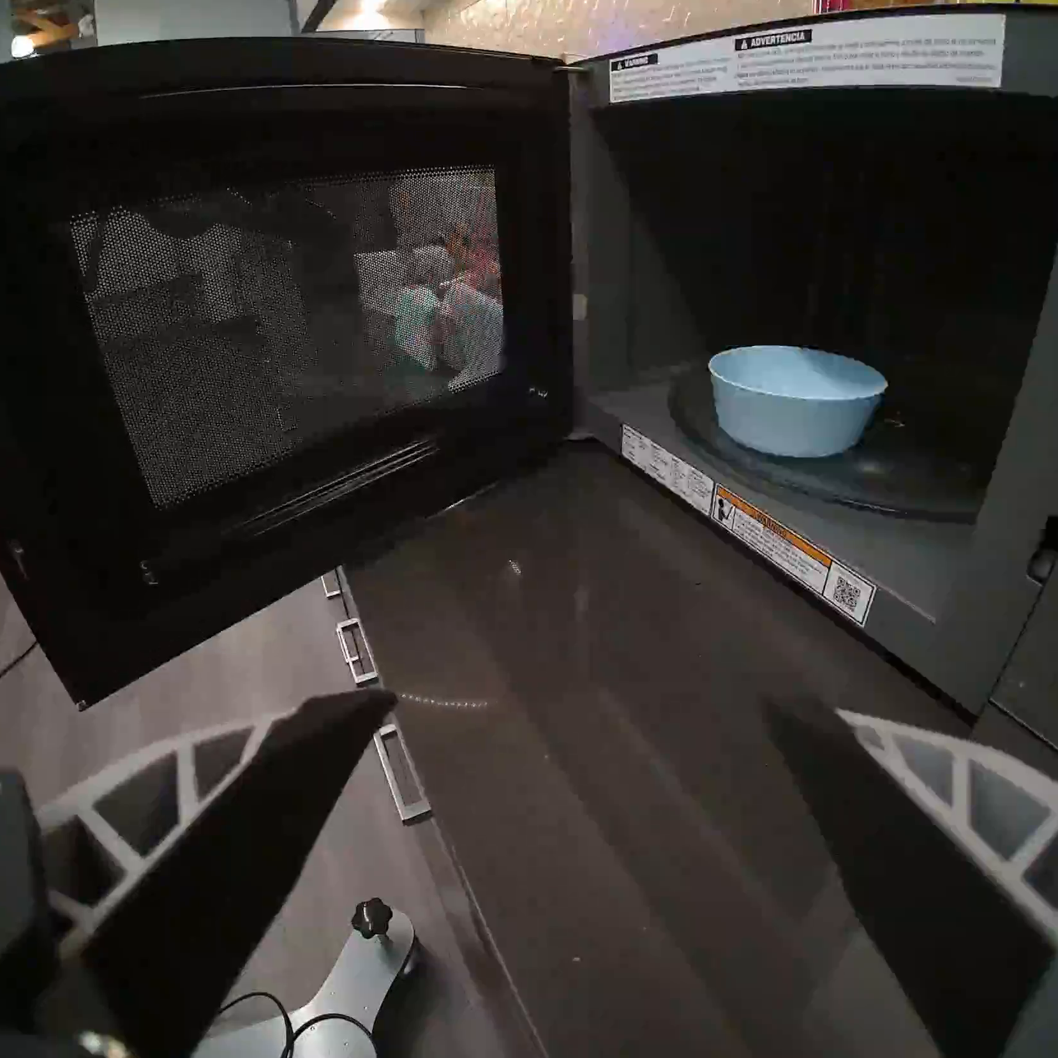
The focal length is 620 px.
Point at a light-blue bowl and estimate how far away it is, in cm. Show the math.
Location: (790, 402)
Edges: (713, 392), (872, 412)
Apparent span = √((872 - 713)² + (412 - 392)²) = 160 px
Real span ≈ 10.2 cm
Distance = focal length × real span / apparent span = 620 × 10.2 / 160 = 39.5 cm
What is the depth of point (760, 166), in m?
0.521
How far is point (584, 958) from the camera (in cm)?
20.7
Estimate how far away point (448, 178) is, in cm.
41.7
